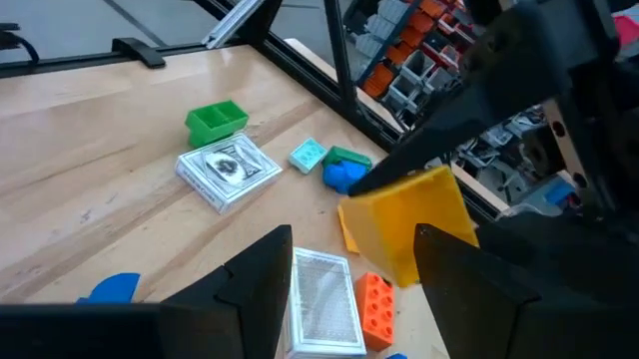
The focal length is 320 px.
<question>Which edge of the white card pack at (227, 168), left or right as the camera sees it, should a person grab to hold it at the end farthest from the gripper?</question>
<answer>left</answer>
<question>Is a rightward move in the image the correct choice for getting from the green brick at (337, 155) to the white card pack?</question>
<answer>no</answer>
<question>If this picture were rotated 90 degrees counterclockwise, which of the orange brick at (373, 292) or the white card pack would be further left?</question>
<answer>the white card pack</answer>
